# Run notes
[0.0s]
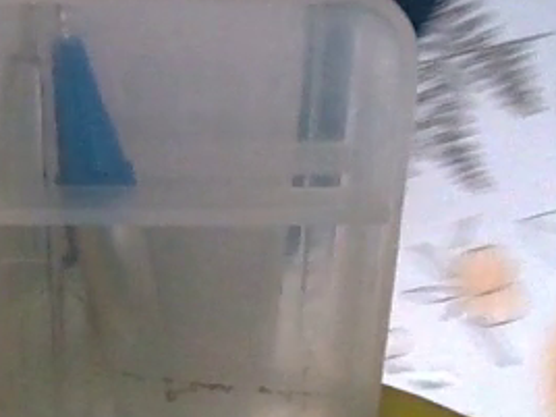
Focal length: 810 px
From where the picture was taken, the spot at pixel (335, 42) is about 6.8 centimetres away.
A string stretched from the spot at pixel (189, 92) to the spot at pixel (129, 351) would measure 2.5 centimetres.
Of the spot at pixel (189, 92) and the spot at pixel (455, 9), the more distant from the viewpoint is the spot at pixel (455, 9).
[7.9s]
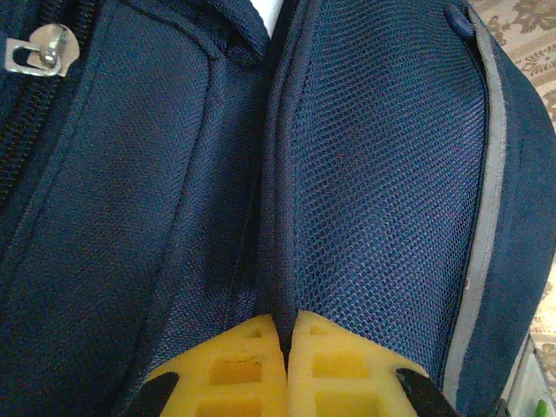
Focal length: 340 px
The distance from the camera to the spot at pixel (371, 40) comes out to 12.0 centimetres.
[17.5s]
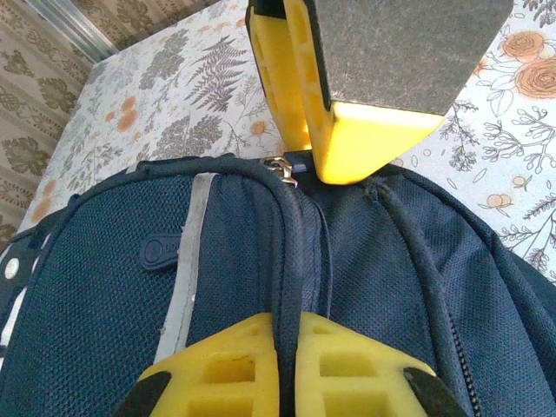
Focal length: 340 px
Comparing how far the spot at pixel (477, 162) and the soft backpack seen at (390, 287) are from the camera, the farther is the spot at pixel (477, 162).
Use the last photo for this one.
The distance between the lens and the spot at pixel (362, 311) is 9.5 centimetres.
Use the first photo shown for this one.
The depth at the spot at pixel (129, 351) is 7.5 centimetres.
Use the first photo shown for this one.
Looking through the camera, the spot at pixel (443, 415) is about 8.8 centimetres away.
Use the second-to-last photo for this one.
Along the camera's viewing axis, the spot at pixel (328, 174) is 10.6 centimetres out.
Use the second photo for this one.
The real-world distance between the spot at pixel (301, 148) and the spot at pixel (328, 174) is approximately 1.2 centimetres.
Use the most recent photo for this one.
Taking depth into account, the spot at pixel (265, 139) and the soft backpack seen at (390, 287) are 27.3 centimetres apart.
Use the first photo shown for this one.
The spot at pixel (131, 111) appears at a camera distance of 6.7 centimetres.
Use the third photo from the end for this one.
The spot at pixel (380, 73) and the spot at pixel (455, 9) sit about 10.8 centimetres from each other.
